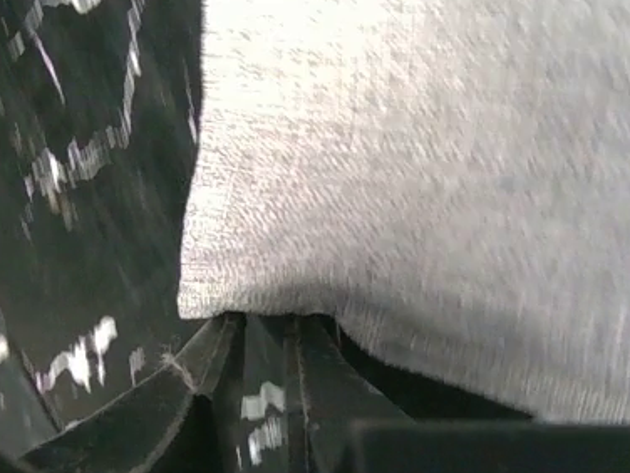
Distance, the spot at column 156, row 202 to the spot at column 131, row 408 in centimetres? No need to be exact. Answer: Roughly 8cm in a straight line.
Where along the depth axis is the napkin seen at column 592, row 96, counting from the camera in centimetres? No need to be exact. Answer: Around 11cm.
Guess how far the spot at column 617, row 197 is from the lens. Give it in centimetres. No need to be exact. Answer: About 11cm from the camera.
Looking at this photo, is the spot at column 156, row 202 or the spot at column 309, row 131 farther from where the picture was taken? Answer: The spot at column 156, row 202 lies farther out.
